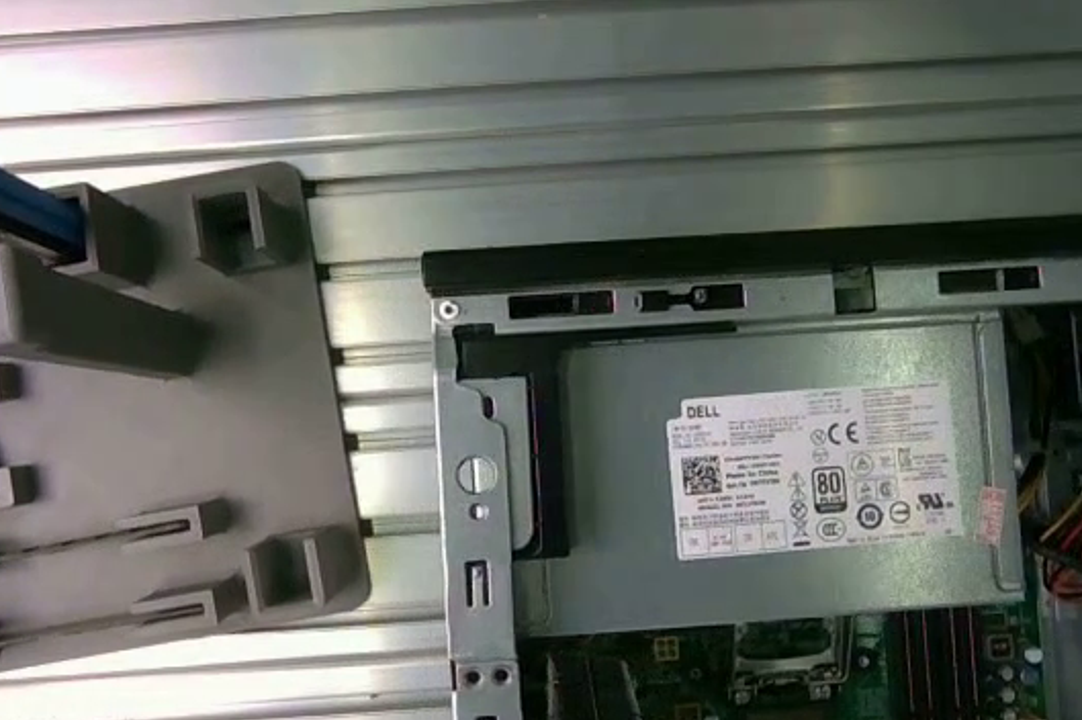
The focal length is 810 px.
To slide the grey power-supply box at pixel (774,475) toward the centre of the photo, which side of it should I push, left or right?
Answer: Right
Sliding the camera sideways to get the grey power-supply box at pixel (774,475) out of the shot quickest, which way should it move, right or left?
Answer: Left
